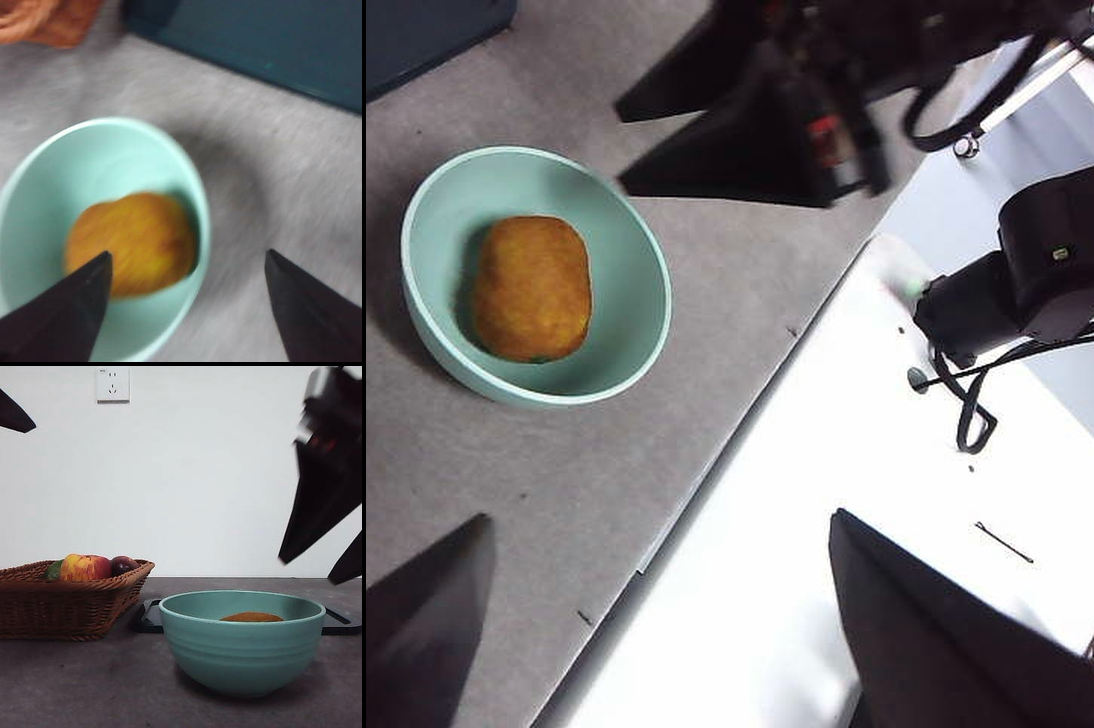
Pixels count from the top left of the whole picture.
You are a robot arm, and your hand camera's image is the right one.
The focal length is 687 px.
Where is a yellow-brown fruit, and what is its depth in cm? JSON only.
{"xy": [533, 287], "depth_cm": 30.3}
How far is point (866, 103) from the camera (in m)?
0.25
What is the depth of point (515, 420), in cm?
32.4
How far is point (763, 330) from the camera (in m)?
0.42
